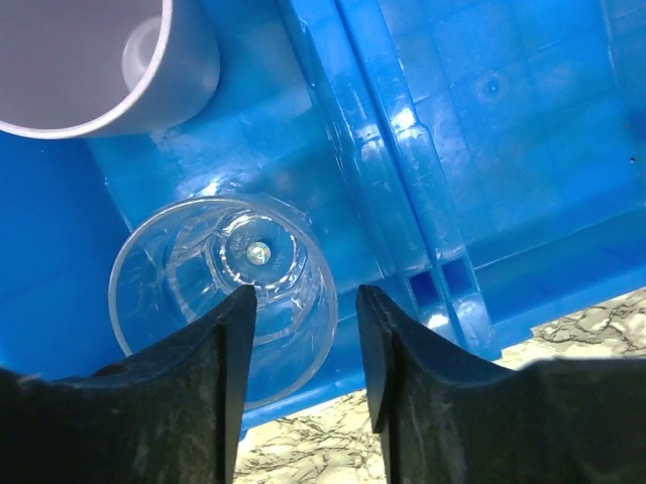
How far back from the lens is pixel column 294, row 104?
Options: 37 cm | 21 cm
21 cm
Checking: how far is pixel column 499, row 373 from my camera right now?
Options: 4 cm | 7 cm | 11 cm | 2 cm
7 cm
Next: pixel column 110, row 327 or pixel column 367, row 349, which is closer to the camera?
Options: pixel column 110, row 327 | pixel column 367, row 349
pixel column 367, row 349
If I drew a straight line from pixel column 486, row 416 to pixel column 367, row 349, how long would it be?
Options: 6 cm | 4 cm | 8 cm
8 cm
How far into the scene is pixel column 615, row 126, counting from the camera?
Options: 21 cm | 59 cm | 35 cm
21 cm
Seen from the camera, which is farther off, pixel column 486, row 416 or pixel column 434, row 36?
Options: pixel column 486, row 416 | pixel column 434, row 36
pixel column 434, row 36
